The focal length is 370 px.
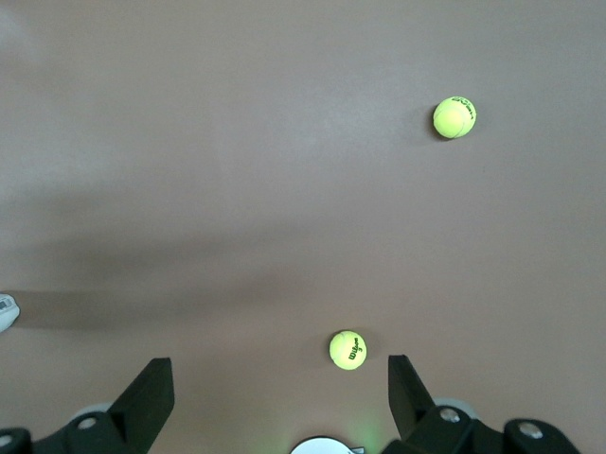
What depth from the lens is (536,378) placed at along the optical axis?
737mm

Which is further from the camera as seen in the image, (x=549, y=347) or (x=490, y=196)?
(x=549, y=347)

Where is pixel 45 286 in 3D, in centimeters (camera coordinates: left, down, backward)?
(49.7, 11.1, -69.6)

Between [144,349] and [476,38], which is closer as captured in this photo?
[476,38]

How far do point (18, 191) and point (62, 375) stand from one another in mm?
372

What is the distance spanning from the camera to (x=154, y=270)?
0.69 meters

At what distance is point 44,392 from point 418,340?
2.497 feet

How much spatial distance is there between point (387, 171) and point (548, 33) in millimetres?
355

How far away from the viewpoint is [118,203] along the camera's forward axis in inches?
26.35

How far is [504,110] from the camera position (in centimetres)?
64.4

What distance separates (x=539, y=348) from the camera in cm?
72.5

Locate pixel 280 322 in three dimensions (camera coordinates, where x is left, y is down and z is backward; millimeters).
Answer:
(47, 182, -711)

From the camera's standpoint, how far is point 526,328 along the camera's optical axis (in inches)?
28.27

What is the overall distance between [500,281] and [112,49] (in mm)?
820

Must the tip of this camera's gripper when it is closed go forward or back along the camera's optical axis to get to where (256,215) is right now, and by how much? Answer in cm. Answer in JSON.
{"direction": "forward", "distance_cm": 51.1}

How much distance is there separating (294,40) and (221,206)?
12.45 inches

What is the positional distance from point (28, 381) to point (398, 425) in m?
0.87

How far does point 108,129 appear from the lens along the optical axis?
0.65 meters

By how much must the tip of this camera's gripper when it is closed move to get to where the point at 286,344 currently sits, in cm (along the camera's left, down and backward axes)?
(2.6, 16.9, -55.6)

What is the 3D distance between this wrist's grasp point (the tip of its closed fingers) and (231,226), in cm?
53.3

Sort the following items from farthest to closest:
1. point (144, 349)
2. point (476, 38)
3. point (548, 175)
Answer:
1. point (144, 349)
2. point (548, 175)
3. point (476, 38)

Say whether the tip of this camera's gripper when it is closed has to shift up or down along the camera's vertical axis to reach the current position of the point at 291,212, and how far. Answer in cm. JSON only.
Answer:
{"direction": "up", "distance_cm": 8.9}

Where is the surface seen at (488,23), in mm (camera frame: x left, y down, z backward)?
(-312, -350, -618)

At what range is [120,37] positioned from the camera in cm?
61.8

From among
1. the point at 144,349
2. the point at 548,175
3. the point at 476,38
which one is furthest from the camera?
the point at 144,349

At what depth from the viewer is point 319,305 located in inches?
27.82

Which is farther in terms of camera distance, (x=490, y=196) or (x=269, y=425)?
(x=269, y=425)
